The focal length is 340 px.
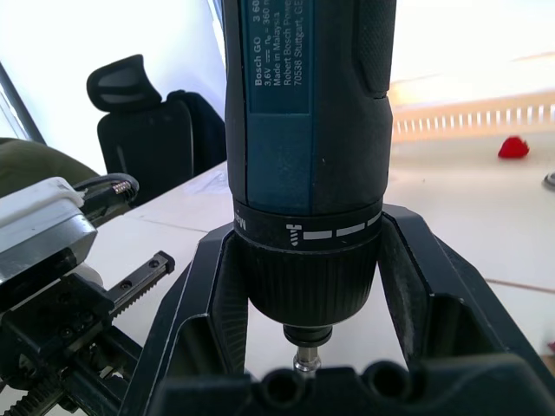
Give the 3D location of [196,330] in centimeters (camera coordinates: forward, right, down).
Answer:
(6.1, -1.5, 2.3)

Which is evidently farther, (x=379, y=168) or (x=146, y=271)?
(x=146, y=271)

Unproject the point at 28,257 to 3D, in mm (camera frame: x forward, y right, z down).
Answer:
(106, -79, 17)

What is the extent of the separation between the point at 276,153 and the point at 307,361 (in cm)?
6.7

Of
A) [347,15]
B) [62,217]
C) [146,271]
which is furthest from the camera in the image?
[146,271]

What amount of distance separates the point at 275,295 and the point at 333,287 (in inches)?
0.55

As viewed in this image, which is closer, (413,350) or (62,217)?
(413,350)

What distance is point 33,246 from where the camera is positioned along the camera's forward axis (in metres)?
0.107

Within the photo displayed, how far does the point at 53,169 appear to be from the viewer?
84.0 centimetres

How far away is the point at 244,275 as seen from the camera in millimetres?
86

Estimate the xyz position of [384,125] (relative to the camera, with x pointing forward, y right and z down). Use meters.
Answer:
(0.071, 0.022, -0.017)

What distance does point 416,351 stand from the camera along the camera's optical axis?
0.216 feet

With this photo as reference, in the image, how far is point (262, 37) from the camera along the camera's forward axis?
0.062 meters

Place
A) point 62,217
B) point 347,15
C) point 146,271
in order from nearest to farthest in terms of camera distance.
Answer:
point 347,15 → point 62,217 → point 146,271

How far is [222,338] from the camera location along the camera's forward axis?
0.065 m

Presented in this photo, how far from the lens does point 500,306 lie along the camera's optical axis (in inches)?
2.39

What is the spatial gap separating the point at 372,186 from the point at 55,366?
135 mm

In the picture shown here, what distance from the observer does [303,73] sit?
63 mm

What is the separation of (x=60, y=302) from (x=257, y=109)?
0.126m

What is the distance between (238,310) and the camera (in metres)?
0.079

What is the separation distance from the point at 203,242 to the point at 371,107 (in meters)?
0.048

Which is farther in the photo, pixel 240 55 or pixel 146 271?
pixel 146 271
